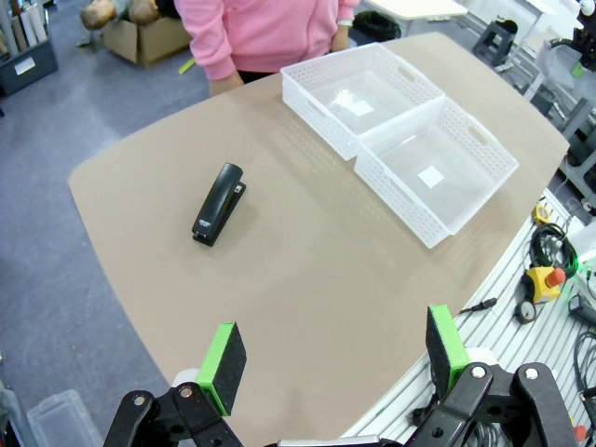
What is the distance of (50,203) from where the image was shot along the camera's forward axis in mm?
1431

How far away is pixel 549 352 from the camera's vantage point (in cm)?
60.7

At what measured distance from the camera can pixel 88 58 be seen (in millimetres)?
2051

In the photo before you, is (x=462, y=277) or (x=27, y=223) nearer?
(x=462, y=277)

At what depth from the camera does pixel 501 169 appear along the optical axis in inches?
23.97

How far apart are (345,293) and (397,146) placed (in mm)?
326

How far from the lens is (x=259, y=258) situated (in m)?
0.483

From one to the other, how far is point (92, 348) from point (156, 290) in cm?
104.5

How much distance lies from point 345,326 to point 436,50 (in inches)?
35.52

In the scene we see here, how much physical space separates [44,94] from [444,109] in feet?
8.405

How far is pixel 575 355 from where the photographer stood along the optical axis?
1.980 feet

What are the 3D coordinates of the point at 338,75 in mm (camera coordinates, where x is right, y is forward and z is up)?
(88, 699, 341)

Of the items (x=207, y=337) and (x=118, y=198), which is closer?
(x=207, y=337)

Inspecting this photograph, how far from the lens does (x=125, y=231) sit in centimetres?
47.0

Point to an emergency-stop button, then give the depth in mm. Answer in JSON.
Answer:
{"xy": [543, 280], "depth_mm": 631}

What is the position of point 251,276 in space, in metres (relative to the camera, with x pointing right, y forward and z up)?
(-0.066, 0.468, -0.066)

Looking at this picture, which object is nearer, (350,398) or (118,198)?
(350,398)

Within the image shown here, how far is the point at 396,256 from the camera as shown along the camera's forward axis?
518 millimetres
